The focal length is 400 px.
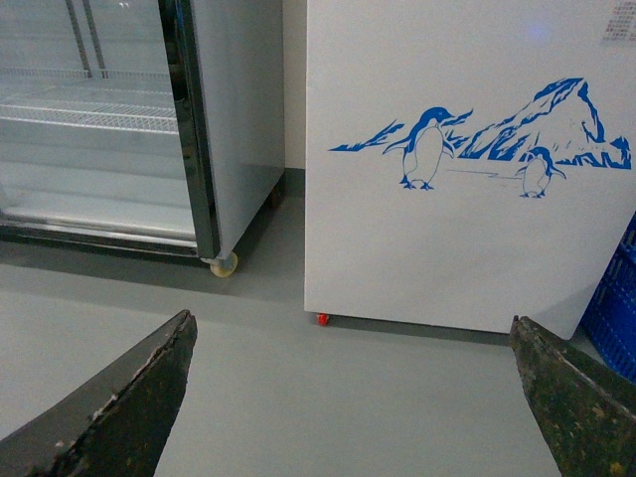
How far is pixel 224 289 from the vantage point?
2.982 ft

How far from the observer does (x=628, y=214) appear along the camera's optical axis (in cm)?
58.3

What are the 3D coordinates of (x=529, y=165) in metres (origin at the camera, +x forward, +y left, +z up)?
(0.566, -0.304, 0.113)

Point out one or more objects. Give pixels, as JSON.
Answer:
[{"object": "tall grey cabinet", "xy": [239, 119]}, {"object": "grey floor", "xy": [328, 407]}, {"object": "fridge", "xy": [447, 249]}]

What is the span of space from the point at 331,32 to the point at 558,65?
29.4cm

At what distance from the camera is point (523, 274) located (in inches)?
26.15

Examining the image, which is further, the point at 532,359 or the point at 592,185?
the point at 592,185

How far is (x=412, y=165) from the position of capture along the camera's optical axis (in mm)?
593

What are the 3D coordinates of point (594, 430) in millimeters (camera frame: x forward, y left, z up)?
(73, -51, -35)

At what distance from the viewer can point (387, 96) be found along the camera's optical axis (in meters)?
0.540

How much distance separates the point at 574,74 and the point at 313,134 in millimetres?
350

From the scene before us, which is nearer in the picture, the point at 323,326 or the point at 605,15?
the point at 605,15

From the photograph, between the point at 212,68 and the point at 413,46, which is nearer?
the point at 413,46

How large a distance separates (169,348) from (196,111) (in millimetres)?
638

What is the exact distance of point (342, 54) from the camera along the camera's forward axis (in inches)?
20.55

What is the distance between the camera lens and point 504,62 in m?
0.504

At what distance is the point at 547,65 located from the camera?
49.9cm

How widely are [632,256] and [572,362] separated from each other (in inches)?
29.53
